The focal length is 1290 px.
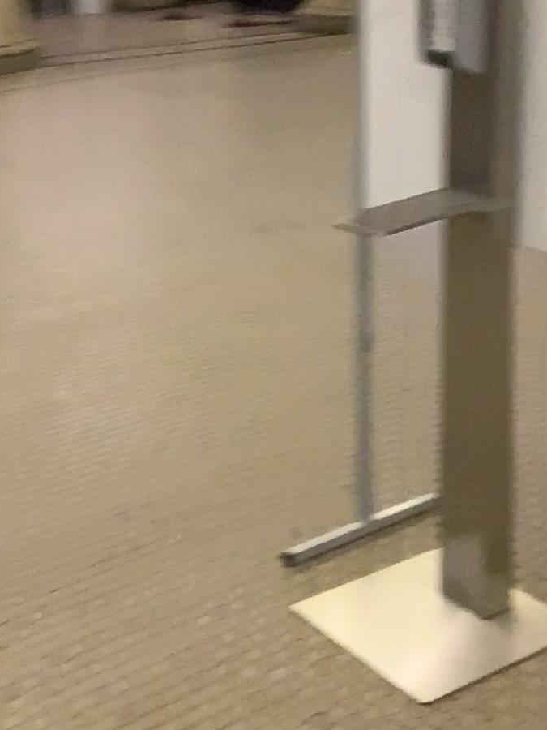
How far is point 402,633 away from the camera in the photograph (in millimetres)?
2468

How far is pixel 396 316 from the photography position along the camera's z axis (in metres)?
4.27

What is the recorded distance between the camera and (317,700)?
230cm

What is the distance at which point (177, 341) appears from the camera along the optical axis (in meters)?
4.04

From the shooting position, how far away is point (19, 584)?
2705 mm

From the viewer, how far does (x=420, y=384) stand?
3.71 meters

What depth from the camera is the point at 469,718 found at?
87.7 inches

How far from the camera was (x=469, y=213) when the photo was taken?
2226 millimetres

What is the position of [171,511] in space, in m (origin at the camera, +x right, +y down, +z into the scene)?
(-0.23, 0.33, 2.99)

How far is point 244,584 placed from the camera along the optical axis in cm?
268

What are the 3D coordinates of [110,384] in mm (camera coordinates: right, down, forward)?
(-468, 52, 3729)
